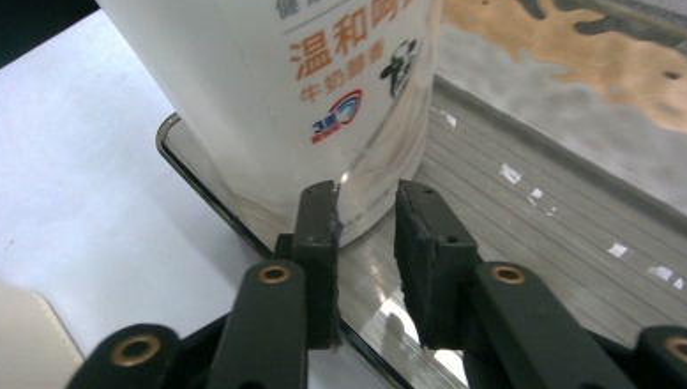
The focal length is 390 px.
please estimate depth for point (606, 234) Roughly 17.8 cm
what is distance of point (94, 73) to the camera Roughly 26.7 cm
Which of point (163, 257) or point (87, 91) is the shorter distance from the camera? Point (163, 257)
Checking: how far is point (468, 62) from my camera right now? Roughly 21.2 cm
